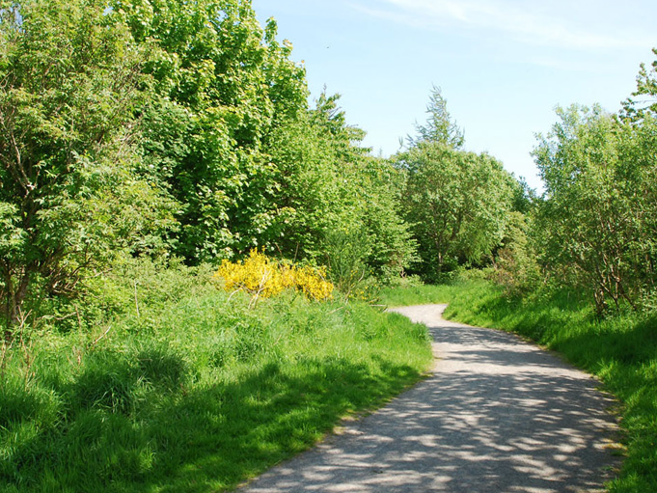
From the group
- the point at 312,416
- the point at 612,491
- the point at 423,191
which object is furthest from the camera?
the point at 423,191

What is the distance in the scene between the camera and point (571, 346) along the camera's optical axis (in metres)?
12.2

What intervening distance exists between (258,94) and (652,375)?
14663 mm

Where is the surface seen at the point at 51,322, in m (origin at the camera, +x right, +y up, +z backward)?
(-4.22, -1.16, -8.55)

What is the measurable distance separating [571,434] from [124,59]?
310 inches

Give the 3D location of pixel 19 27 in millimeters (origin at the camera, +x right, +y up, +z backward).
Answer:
(-4412, 3131, -8009)

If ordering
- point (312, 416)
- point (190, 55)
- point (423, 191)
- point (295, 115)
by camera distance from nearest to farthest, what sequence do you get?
point (312, 416) → point (190, 55) → point (295, 115) → point (423, 191)

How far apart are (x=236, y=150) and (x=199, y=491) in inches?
471

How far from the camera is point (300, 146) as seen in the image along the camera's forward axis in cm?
1846

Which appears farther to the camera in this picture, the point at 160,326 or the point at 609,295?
the point at 609,295

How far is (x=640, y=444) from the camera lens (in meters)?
5.76

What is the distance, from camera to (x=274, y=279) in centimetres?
1260

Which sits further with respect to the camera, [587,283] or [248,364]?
[587,283]

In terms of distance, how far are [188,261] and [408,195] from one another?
89.2 ft

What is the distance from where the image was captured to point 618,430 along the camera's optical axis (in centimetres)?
644

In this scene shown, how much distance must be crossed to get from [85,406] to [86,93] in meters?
4.16

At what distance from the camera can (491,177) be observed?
39969 millimetres

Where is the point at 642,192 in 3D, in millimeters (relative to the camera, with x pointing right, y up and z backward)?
(6888, 1187, -12128)

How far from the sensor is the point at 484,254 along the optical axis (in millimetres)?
42098

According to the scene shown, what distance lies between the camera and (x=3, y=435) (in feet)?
17.4

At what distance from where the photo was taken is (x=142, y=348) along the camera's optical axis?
7233mm

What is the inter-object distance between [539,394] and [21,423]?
6.72 meters
